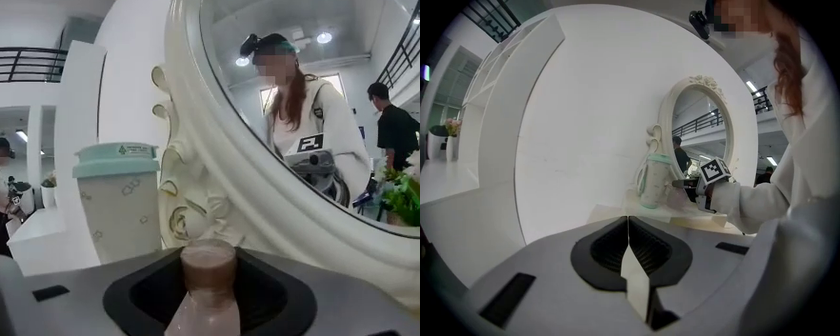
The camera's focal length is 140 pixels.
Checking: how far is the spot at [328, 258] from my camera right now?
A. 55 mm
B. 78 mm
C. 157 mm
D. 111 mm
B
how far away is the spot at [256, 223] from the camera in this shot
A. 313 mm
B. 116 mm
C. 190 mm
B
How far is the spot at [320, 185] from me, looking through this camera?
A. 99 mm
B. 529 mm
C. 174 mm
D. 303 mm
A
